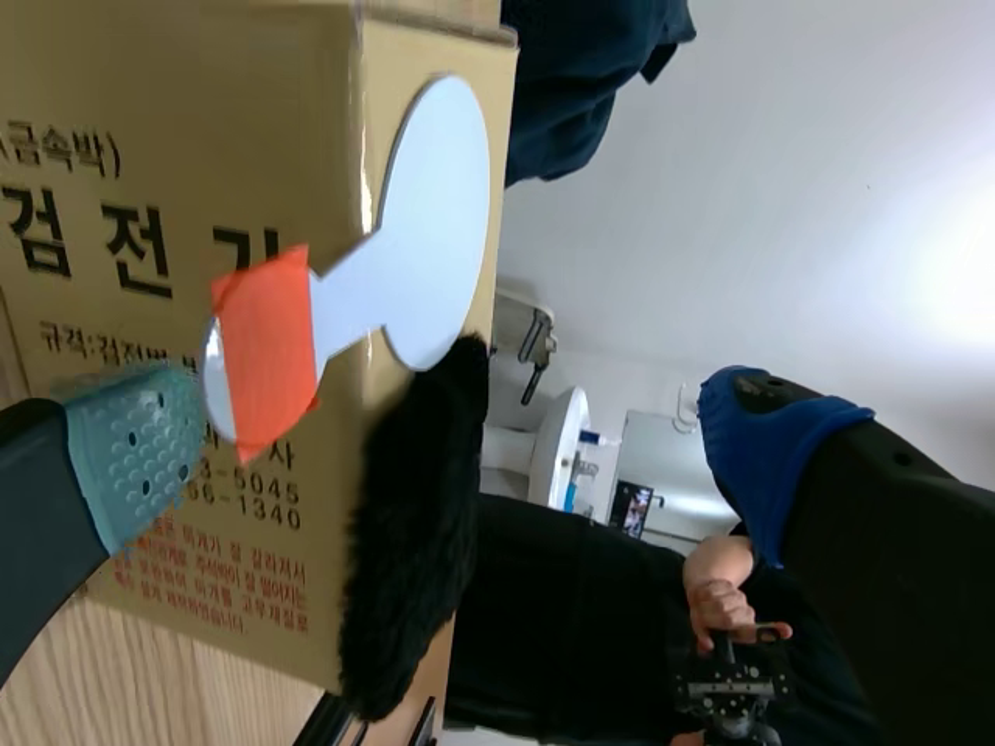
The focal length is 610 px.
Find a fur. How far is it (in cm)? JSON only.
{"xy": [412, 530], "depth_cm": 15.1}
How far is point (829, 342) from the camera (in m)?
2.059
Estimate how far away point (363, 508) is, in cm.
14.1
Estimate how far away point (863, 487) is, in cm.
7.6
